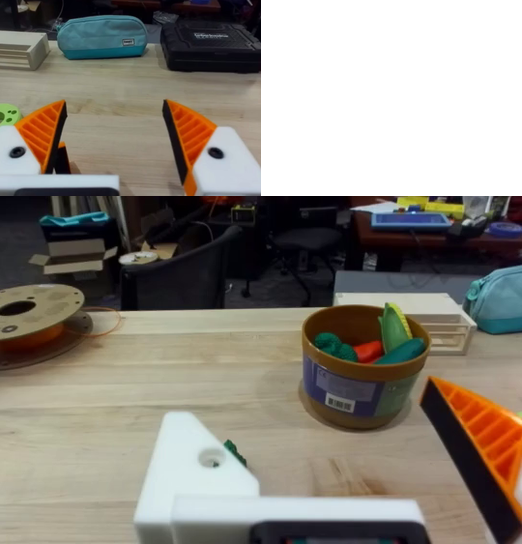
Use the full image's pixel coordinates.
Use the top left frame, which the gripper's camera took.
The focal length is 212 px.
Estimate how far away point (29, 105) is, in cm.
42.4
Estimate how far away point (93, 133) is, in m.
0.369
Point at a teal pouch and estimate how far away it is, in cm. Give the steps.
Pixel: (102, 35)
Opposite edges: (56, 39), (146, 35)
Apparent size = √((146 - 56)² + (39 - 35)²) = 90 px
True size ≈ 23.5 cm
Depth = focal length · true size / apparent size = 212 · 23.5 / 90 = 55.4 cm
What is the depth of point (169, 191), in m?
0.290
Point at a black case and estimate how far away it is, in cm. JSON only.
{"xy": [212, 46], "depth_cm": 49.2}
